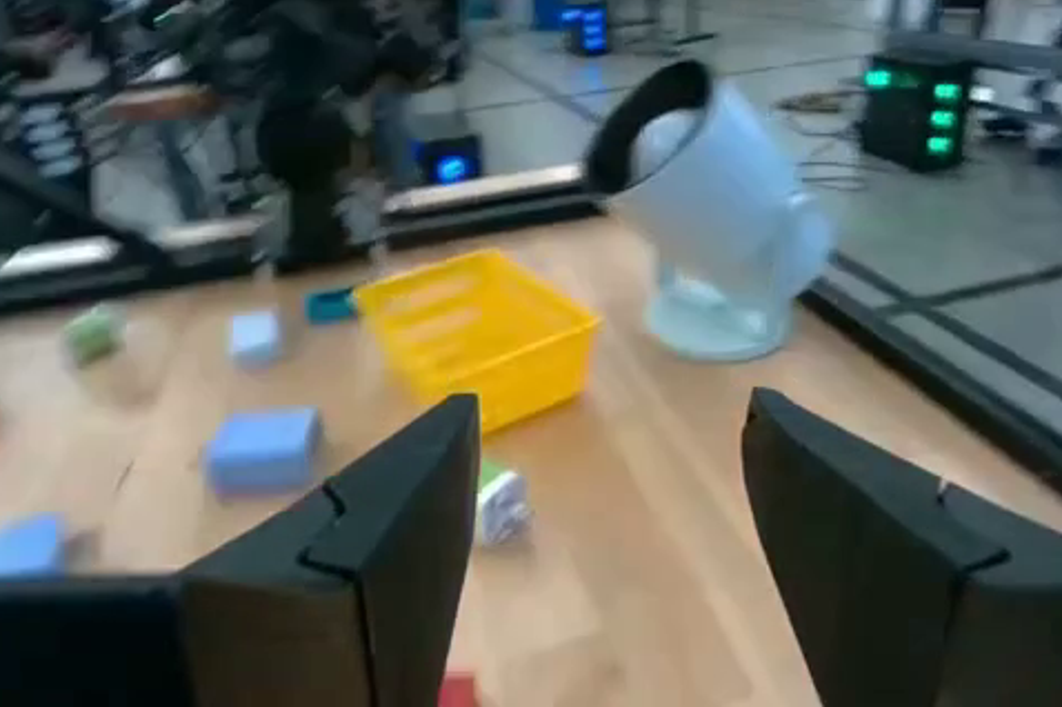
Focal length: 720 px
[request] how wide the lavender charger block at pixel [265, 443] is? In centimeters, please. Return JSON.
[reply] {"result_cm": 5.9}
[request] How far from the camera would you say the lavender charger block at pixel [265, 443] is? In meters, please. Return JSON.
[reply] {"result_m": 0.406}
